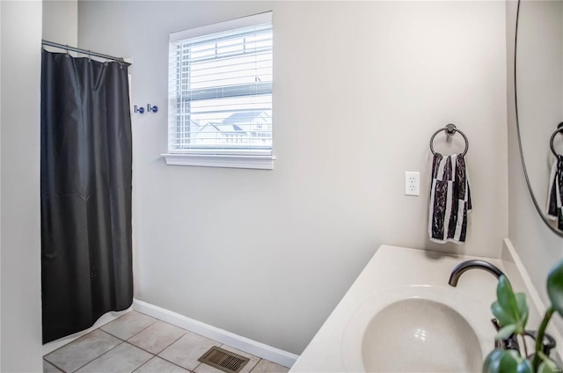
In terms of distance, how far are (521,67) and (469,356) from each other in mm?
956

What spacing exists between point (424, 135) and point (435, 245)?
0.56 meters

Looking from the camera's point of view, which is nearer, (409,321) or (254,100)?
(409,321)

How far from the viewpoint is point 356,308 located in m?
1.04

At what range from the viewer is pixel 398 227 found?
1.69 metres

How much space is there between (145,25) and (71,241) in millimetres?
1738

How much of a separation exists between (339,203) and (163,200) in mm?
1456

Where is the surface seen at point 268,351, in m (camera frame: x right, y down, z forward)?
(-0.08, 1.09, 2.11)

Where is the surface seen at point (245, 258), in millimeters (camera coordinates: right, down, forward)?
(-245, 492, 2189)

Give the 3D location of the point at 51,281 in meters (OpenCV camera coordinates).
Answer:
(-1.58, 0.66, 2.20)

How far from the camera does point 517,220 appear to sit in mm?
1217

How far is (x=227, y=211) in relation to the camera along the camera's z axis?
224cm

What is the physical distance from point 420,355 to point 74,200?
7.70 ft

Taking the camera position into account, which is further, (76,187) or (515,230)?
(76,187)

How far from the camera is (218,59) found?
88.4 inches

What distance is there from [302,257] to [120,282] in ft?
5.24

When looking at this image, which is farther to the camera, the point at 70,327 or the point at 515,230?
the point at 70,327

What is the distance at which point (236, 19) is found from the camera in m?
2.10

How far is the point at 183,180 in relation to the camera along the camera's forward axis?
7.93 feet

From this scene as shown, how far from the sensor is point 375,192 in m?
1.74

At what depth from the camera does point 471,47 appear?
1486 mm
